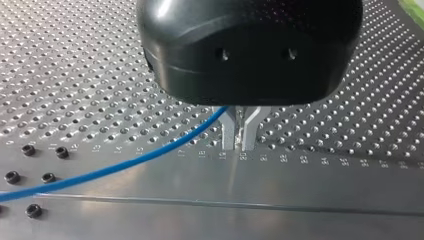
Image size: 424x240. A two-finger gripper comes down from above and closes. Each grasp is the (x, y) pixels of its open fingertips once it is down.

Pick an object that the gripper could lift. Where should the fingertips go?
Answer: [[145, 149], [157, 169]]

